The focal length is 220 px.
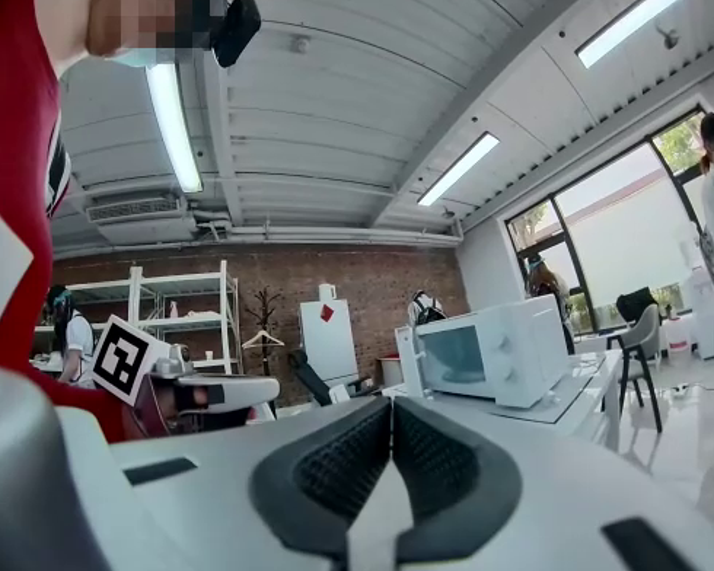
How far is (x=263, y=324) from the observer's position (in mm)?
2314

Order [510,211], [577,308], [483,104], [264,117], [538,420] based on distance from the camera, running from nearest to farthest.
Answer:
[538,420]
[483,104]
[264,117]
[577,308]
[510,211]

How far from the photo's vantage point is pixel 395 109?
5.399 feet

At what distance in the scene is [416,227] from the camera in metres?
3.795

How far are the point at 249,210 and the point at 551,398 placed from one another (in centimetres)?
334.2

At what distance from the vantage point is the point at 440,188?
2.222 metres

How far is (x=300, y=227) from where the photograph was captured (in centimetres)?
274.7

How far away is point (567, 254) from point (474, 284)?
65.53 inches

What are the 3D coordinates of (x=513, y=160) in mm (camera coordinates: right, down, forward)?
(1986, -1670, 2212)

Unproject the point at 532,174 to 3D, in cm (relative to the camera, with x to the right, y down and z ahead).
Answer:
(243.8, -163.6, 234.2)

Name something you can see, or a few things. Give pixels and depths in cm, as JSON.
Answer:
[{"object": "microwave", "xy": [494, 350], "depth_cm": 44.0}]

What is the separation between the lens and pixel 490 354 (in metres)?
0.453

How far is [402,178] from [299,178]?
3.857 feet

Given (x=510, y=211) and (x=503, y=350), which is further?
(x=510, y=211)

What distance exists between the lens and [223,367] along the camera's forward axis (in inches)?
93.31

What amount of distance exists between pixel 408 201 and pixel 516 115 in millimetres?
1781

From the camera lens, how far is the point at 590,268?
1.956 meters

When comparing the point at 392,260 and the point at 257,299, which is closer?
the point at 257,299
